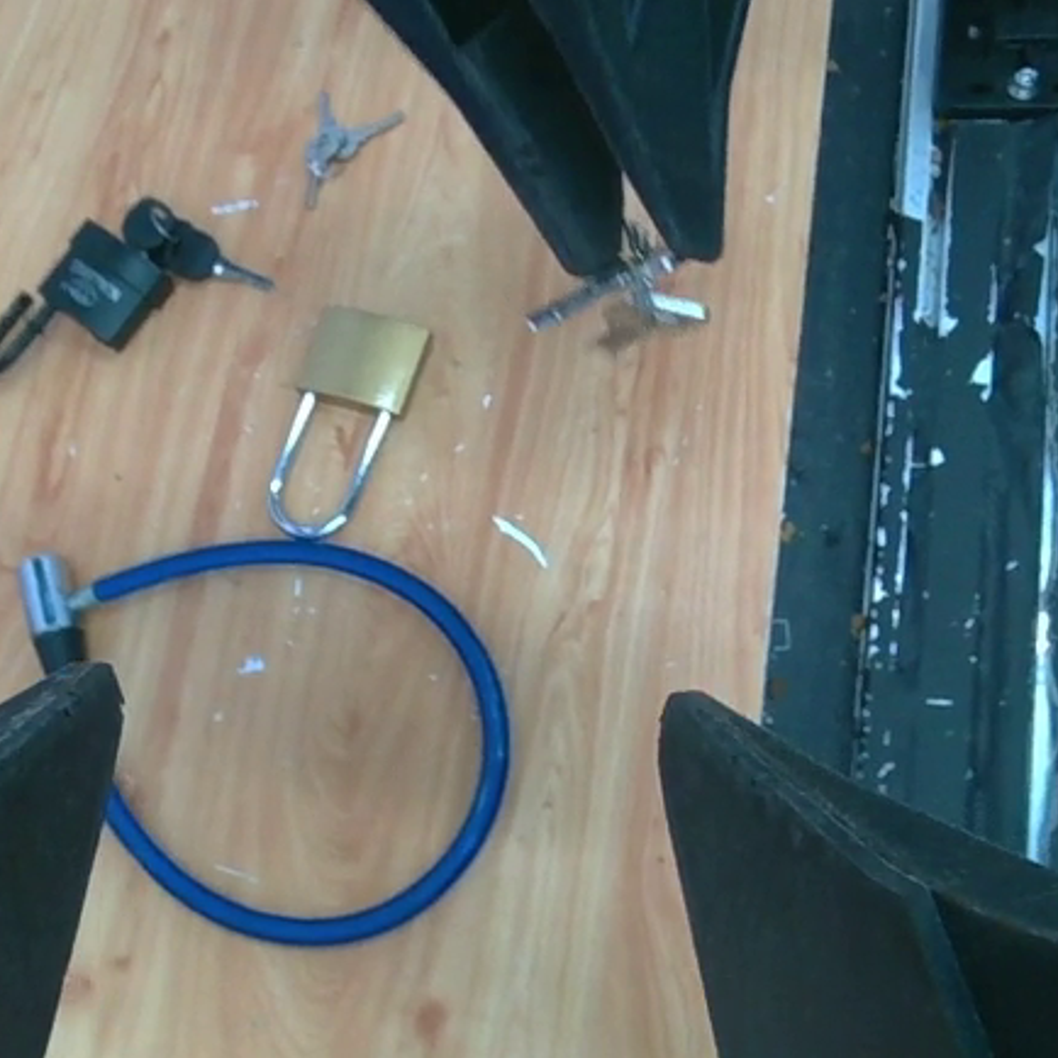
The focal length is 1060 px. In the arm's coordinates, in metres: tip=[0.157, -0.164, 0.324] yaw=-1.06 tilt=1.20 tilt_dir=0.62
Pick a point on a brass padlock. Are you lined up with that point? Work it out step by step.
Brass padlock: pixel (352, 391)
Going straight down, the gripper lands at: (609, 844)
Gap right in the picture ≈ -0.109 m
Gap up in the picture ≈ 0.209 m
Picture right, in the arm's axes = (cos(yaw), sin(yaw)) = (cos(-1.06), sin(-1.06)) = (0.489, -0.872)
Picture up, in the arm's axes = (-sin(yaw), cos(yaw)) = (0.872, 0.489)
Move = gap right × picture right + gap up × picture up = -0.109 × (0.489, -0.872) + 0.209 × (0.872, 0.489) = (0.129, 0.197) m
Target = tip + move = (0.157, -0.164) + (0.129, 0.197) = (0.286, 0.033) m
Distance to move = √(0.129² + 0.197²) = 0.235 m
Lined up (within 0.02 m)? 0.235 ≥ 0.02, so no
